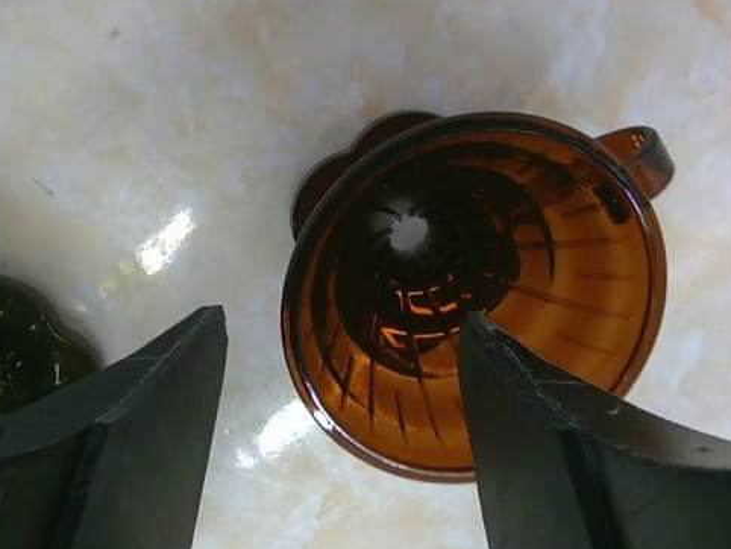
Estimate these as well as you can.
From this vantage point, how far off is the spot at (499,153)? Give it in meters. The camera sees the spot at (499,153) at a depth of 0.164 meters.
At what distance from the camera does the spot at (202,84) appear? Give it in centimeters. The spot at (202,84) appears at a camera distance of 20.6 centimeters.
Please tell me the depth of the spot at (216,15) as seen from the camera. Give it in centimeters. The camera is separated from the spot at (216,15) by 20.0 centimeters.
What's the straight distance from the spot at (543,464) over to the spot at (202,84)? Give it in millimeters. The segment joining the spot at (543,464) and the spot at (202,84) has a length of 174 millimeters.
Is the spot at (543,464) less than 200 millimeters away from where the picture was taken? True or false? True
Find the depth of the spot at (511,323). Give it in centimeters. Along the camera's viewing axis, the spot at (511,323) is 21.0 centimeters out.
